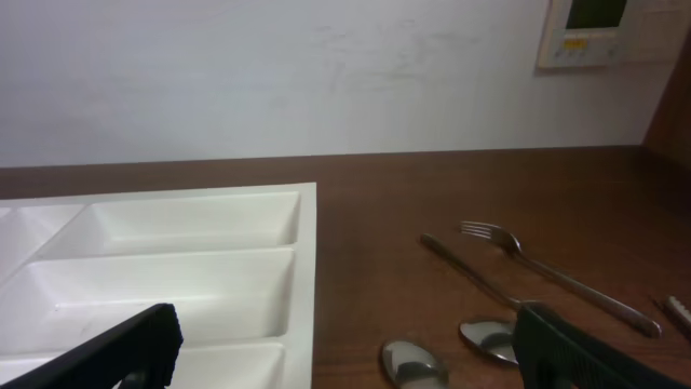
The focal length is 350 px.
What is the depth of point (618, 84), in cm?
56.3
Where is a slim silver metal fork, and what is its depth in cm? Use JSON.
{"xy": [490, 232], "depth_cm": 40.7}
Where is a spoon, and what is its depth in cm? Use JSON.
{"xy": [416, 371], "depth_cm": 26.3}
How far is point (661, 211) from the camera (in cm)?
44.0
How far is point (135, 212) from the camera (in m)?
0.40
